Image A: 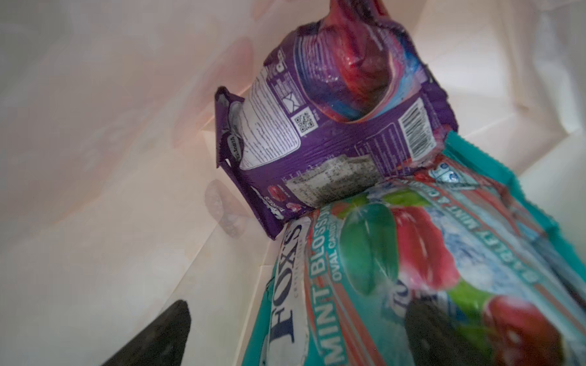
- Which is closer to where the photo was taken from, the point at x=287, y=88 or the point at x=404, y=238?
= point at x=404, y=238
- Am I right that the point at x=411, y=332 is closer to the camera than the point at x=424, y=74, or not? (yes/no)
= yes
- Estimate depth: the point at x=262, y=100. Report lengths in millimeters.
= 126
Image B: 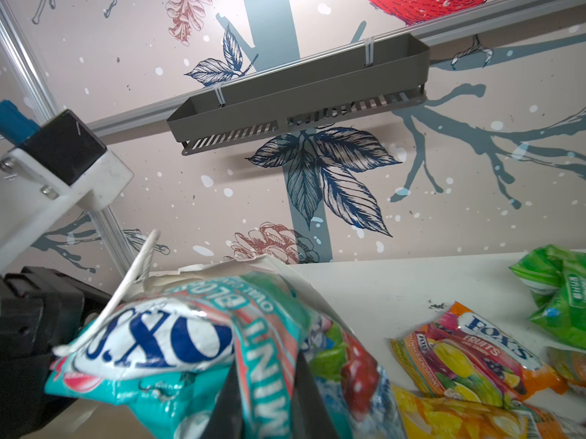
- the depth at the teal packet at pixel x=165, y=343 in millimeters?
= 79
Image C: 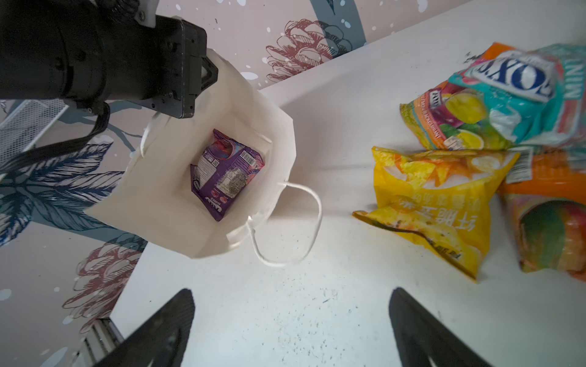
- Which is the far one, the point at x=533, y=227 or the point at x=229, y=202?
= point at x=229, y=202
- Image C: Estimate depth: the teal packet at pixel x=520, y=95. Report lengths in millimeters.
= 183
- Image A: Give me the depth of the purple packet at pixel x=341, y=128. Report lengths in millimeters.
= 117
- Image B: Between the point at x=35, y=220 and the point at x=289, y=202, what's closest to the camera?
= point at x=35, y=220
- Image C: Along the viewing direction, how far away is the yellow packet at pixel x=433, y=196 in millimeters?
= 208
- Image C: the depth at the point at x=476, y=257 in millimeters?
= 189
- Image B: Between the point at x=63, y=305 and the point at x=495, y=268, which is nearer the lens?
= point at x=63, y=305
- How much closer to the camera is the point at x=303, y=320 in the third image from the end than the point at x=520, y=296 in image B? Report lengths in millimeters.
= 364
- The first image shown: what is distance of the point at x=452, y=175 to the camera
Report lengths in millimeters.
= 115
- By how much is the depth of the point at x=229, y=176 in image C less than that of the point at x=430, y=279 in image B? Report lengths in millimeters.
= 211
